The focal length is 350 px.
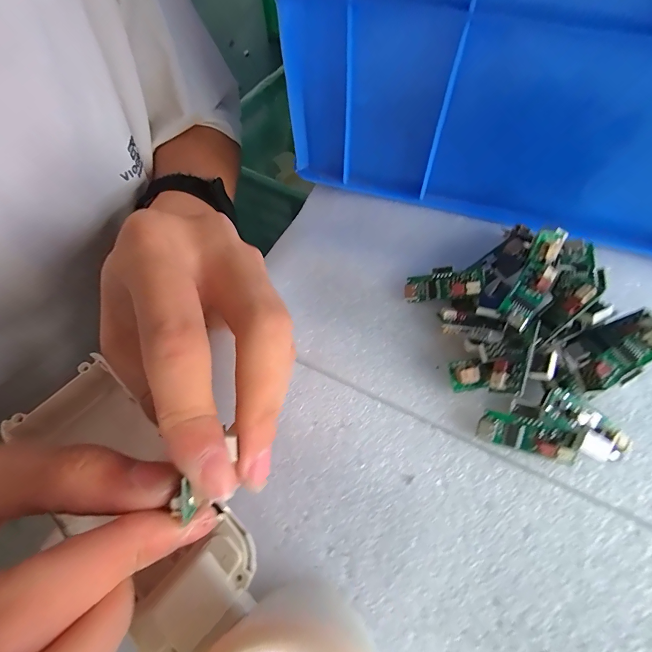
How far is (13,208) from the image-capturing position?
0.17 metres

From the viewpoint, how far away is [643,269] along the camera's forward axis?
0.663ft

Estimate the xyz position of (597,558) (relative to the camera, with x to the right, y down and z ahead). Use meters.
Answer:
(0.104, 0.089, 0.136)

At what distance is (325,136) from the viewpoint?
0.732ft

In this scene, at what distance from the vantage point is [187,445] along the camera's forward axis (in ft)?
0.32

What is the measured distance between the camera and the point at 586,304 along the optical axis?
0.535ft

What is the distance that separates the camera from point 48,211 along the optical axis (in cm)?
18.9

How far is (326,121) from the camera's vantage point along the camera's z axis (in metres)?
0.21

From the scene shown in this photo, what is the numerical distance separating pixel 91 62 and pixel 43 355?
169mm

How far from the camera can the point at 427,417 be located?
16.2 centimetres

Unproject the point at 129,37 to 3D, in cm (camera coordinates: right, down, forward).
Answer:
(-11.5, -16.9, 20.8)

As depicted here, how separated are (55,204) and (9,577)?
0.18m

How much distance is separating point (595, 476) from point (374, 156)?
201 millimetres

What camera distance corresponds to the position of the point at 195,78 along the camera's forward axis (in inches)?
9.81

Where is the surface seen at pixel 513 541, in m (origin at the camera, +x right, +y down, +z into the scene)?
(0.073, 0.084, 0.139)

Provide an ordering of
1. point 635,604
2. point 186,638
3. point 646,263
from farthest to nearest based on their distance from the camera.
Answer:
point 646,263, point 635,604, point 186,638

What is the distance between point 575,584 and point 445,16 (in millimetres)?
229

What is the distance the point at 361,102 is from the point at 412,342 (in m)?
0.14

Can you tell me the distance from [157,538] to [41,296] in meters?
0.18

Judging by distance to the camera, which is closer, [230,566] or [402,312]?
[230,566]

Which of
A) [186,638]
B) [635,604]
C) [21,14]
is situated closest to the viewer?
[186,638]
